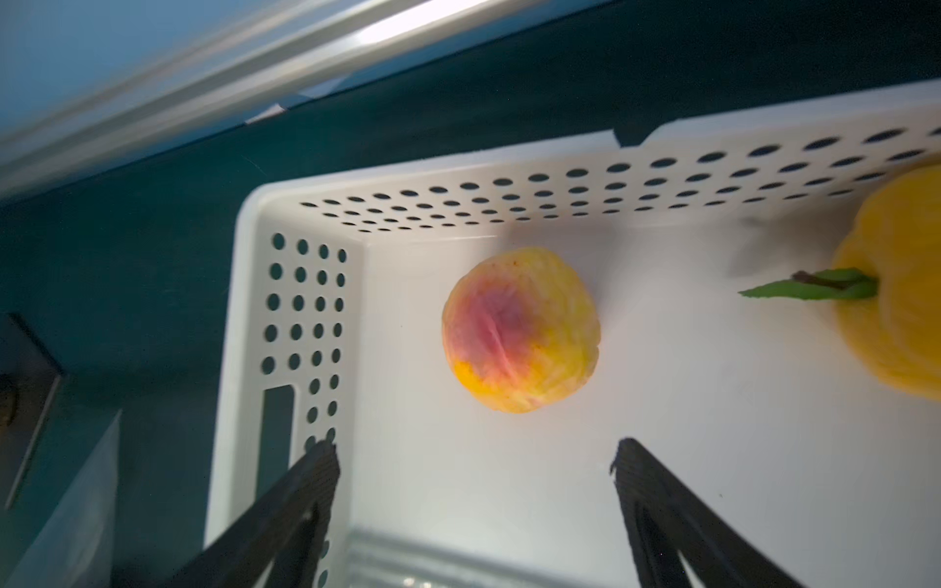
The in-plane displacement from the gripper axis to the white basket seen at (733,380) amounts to 12.3 centimeters right and 2.3 centimeters down.
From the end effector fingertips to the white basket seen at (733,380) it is 13.8 centimeters.
